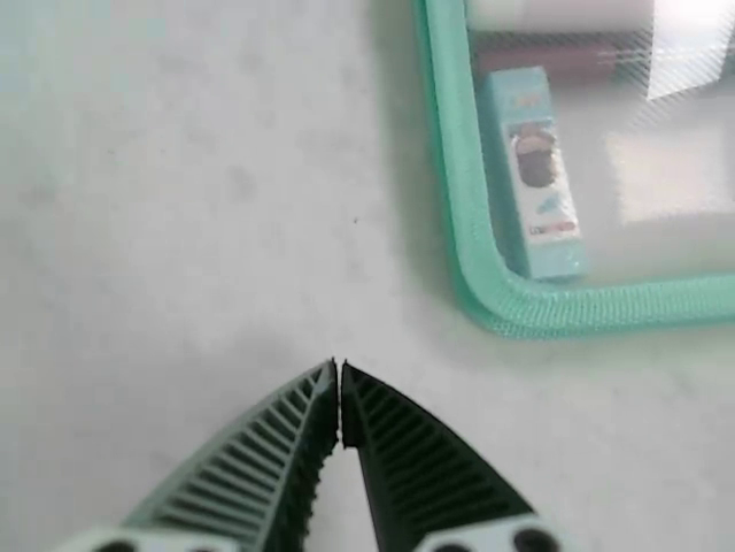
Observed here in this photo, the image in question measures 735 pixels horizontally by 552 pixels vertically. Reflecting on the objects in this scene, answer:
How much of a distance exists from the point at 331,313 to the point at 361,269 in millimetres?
19

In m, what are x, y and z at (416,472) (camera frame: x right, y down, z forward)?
(0.009, 0.036, 0.096)

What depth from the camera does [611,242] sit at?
205 mm

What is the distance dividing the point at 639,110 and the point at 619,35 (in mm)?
34

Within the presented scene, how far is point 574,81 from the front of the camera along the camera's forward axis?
215 millimetres

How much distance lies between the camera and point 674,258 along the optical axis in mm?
204

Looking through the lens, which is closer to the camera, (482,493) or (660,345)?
(482,493)

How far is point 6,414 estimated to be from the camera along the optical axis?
181 millimetres

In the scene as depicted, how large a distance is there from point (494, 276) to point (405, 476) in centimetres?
10.7

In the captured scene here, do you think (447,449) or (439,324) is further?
(439,324)

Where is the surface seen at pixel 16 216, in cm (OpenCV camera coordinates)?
(-12.8, -2.3, 19.0)

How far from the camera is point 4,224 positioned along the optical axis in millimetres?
189

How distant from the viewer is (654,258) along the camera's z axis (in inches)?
8.04

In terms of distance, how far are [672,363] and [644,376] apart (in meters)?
0.012

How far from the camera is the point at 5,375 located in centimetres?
18.2

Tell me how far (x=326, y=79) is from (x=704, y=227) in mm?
160

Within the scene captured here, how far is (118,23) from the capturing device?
20.2 cm

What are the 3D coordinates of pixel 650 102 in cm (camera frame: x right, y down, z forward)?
(11.6, -7.2, 21.5)

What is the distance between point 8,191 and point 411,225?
149mm

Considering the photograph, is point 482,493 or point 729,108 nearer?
point 482,493

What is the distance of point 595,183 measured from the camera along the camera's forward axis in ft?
0.688
